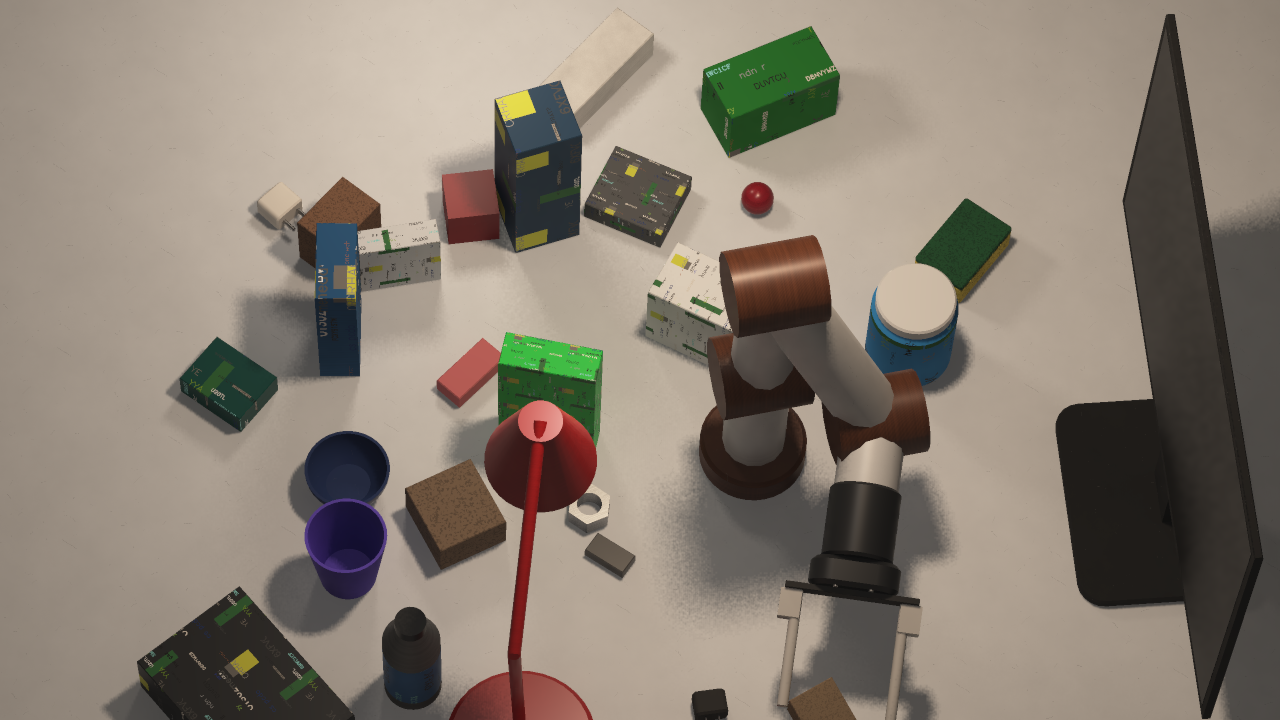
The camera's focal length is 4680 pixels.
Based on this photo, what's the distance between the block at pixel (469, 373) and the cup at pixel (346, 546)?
Around 0.22 meters.
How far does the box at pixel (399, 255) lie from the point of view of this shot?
4.66 meters from the camera.
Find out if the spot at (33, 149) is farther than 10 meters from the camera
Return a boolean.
false
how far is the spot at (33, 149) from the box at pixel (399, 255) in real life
Around 0.41 meters.
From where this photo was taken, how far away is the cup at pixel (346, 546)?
It's about 4.56 meters away.
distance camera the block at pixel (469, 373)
About 4.64 meters from the camera.
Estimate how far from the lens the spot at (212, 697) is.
The spot at (212, 697) sits about 4.43 meters away.
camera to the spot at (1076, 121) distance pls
Around 4.82 meters.
